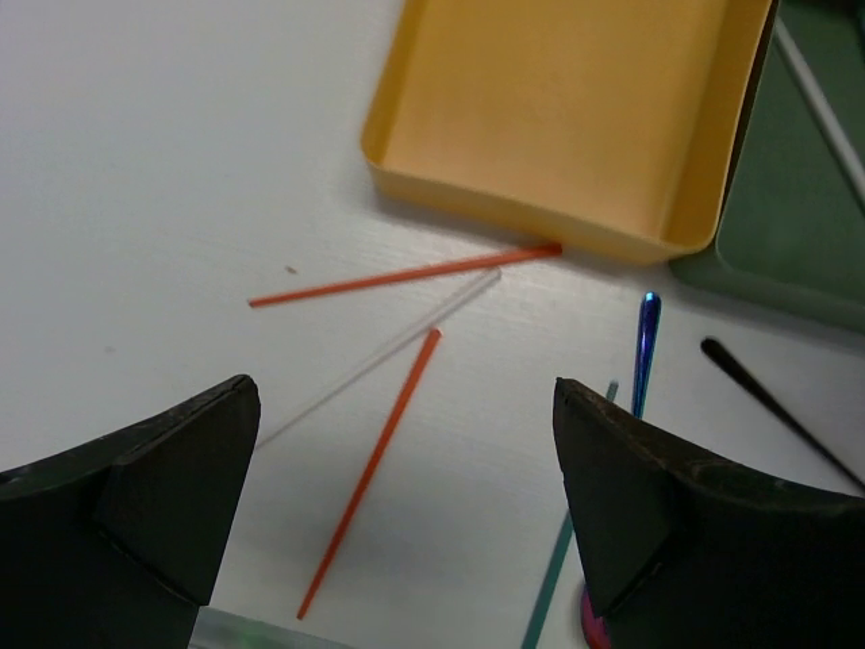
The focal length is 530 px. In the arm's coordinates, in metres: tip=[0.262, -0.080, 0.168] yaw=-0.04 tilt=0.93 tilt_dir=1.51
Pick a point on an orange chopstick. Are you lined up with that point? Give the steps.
Orange chopstick: at (434, 337)
Going straight down, the gripper lands at: (407, 371)
Error right in the picture ≈ 0.015 m
Error up in the picture ≈ 0.021 m
Picture right, in the arm's axes = (cos(yaw), sin(yaw)) = (cos(-0.04), sin(-0.04)) = (0.999, -0.040)
Picture up, in the arm's axes = (-sin(yaw), cos(yaw)) = (0.040, 0.999)
Move = error right · picture right + error up · picture up = 0.015 · (0.999, -0.040) + 0.021 · (0.040, 0.999) = (0.016, 0.020) m
Goal = tip + move = (0.262, -0.080) + (0.016, 0.020) = (0.278, -0.060) m
Distance to move = √(0.016² + 0.020²) = 0.026 m
Lined up (within 0.02 m)? 0.026 ≥ 0.02, so no
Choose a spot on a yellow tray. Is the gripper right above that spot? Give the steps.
Yellow tray: at (572, 122)
Going straight down, the gripper lands at: (407, 371)
Error right in the picture ≈ 0.098 m
Error up in the picture ≈ 0.150 m
Picture right, in the arm's axes = (cos(yaw), sin(yaw)) = (cos(-0.04), sin(-0.04)) = (0.999, -0.040)
Picture up, in the arm's axes = (-sin(yaw), cos(yaw)) = (0.040, 0.999)
Move = error right · picture right + error up · picture up = 0.098 · (0.999, -0.040) + 0.150 · (0.040, 0.999) = (0.104, 0.146) m
Goal = tip + move = (0.262, -0.080) + (0.104, 0.146) = (0.366, 0.066) m
Distance to move = √(0.104² + 0.146²) = 0.179 m
Lined up (within 0.02 m)? 0.179 ≥ 0.02, so no
